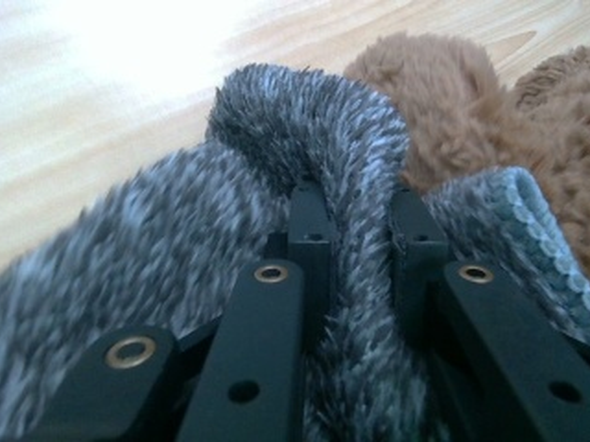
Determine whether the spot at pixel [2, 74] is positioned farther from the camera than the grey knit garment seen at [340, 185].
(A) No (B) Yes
(B) Yes
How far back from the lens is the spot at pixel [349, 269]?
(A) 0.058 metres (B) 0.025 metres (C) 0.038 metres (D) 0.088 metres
(D) 0.088 metres
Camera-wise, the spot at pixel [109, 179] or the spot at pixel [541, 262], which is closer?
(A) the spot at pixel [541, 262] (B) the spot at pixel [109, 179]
(A) the spot at pixel [541, 262]
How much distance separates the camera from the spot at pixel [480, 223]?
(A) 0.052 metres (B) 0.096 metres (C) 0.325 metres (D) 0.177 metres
(B) 0.096 metres
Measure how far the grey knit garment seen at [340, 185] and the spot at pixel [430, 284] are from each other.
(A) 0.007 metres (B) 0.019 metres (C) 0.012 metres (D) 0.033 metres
(D) 0.033 metres
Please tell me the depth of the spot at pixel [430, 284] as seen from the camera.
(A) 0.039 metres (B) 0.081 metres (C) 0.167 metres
(B) 0.081 metres
